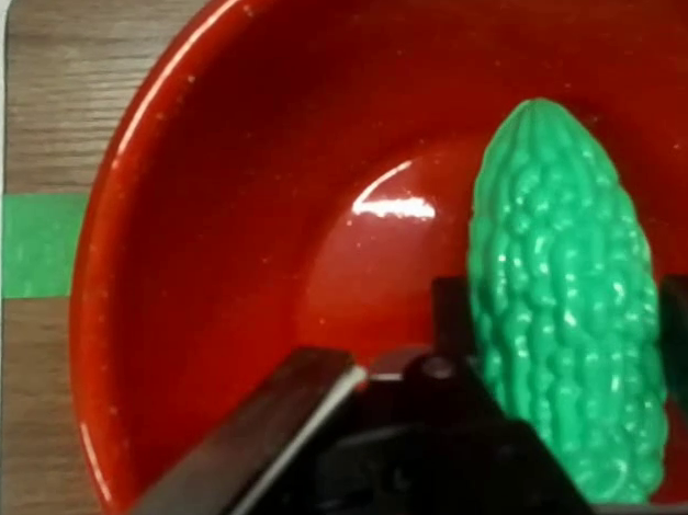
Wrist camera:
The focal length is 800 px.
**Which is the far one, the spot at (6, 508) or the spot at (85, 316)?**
The spot at (6, 508).

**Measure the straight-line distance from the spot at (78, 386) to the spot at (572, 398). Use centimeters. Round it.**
9 cm.

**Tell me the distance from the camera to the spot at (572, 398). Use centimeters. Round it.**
15 cm.

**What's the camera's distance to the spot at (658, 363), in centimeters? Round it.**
16 cm.

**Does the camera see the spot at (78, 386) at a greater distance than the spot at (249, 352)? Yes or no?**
No.

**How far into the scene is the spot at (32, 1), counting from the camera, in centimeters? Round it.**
21 cm.

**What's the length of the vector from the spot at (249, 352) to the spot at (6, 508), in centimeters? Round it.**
7 cm.

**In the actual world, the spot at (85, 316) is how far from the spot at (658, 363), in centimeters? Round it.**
11 cm.

